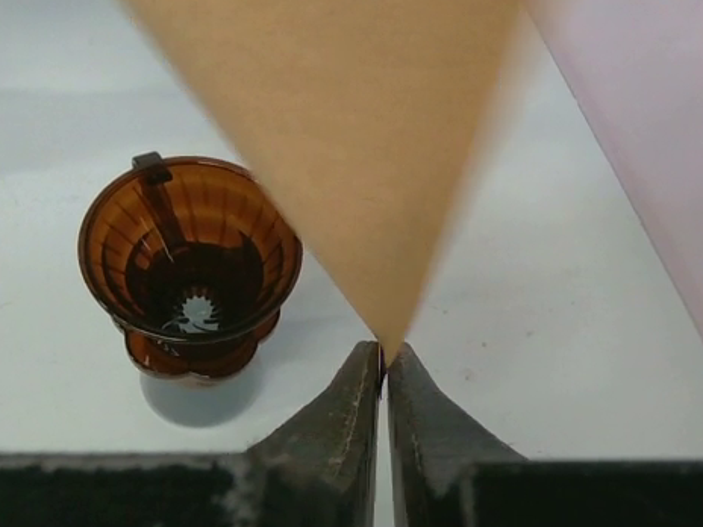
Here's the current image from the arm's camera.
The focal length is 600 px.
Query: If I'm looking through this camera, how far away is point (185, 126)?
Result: 58.7 cm
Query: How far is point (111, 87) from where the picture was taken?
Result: 59.2 cm
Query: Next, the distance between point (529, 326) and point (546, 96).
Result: 32.1 cm
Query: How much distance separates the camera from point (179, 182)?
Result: 32.4 cm
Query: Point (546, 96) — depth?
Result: 72.1 cm
